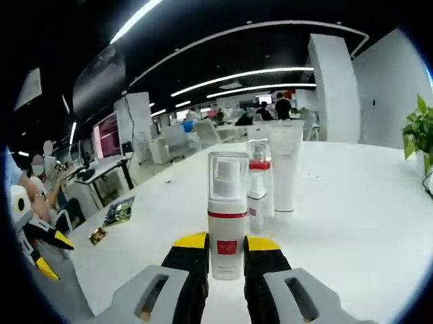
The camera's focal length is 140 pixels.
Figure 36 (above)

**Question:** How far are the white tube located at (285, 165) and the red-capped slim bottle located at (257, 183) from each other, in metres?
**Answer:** 0.054 meters

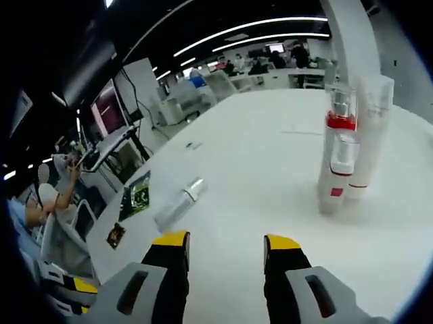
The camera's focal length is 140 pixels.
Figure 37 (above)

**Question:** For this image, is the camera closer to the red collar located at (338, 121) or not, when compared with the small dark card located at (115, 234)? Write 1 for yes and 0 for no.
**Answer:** 1

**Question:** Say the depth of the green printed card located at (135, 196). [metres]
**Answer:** 0.332 meters

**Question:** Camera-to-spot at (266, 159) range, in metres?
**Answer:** 0.297 meters

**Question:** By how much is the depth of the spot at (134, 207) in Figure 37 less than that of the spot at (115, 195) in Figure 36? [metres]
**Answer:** 1.434 meters

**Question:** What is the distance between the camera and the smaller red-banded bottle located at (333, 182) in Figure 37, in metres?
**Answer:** 0.128 meters

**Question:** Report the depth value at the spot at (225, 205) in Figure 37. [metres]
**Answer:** 0.239 meters

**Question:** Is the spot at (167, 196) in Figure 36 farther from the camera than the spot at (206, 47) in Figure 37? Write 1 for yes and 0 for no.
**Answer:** 0

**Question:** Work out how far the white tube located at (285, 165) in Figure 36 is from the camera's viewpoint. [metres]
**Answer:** 0.212 meters

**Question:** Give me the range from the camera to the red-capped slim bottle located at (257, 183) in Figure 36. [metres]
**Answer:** 0.226 meters

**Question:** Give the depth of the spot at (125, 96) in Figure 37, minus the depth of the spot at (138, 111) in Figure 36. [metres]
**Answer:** -0.582 meters

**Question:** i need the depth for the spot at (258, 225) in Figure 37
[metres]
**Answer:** 0.192 meters

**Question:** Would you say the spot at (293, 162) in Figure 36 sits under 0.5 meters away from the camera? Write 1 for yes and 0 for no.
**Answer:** 1

